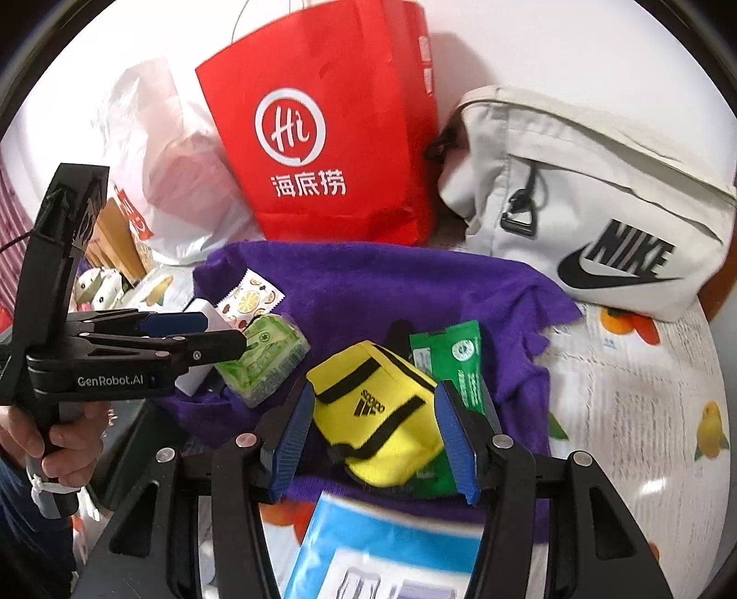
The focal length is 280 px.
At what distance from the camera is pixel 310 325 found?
0.260m

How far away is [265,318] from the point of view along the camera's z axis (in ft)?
0.776

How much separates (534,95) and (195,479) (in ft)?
0.963

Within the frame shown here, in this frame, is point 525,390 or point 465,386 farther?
point 465,386

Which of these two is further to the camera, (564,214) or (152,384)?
(564,214)

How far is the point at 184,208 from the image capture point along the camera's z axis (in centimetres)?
29.2

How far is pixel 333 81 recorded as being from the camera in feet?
0.576

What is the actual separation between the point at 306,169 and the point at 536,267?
0.786ft

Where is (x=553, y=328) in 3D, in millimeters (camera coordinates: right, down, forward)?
(160, 13, 218)

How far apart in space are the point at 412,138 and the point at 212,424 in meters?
0.282

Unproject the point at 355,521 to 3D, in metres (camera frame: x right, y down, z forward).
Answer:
(-0.008, 0.094, 0.103)

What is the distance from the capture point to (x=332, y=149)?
0.228 m

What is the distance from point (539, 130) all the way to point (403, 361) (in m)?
0.210

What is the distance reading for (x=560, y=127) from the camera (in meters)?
0.148

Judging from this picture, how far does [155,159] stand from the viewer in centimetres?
23.2

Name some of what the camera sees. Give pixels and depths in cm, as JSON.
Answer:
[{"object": "squashy yellow fabric pouch", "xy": [375, 417], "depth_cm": 16.4}]

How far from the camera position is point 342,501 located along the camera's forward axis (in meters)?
0.112

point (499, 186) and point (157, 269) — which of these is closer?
point (499, 186)
